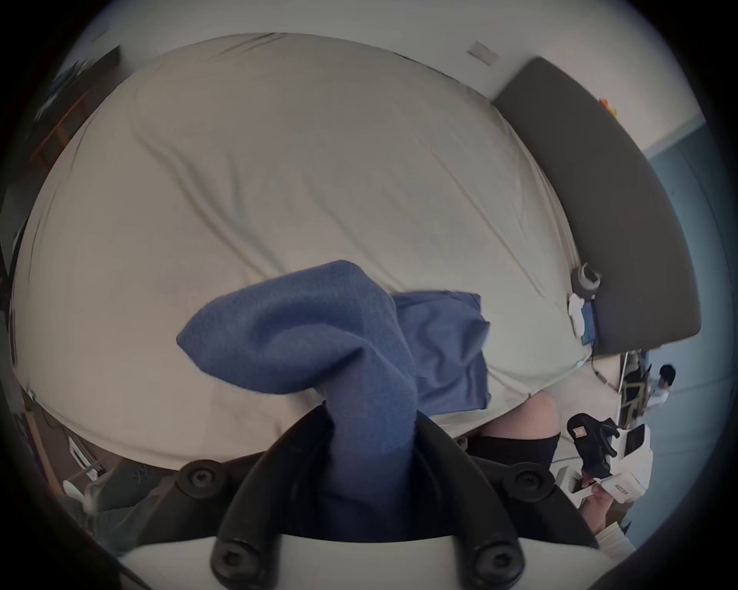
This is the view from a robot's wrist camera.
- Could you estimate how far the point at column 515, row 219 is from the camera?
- 9.8 in.
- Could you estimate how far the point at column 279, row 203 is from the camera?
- 12.3 in.
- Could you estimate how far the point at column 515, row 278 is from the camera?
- 9.7 in.
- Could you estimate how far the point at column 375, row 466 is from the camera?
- 2.6 in.
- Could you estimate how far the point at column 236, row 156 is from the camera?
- 13.2 in.
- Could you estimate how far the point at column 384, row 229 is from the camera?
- 10.8 in.
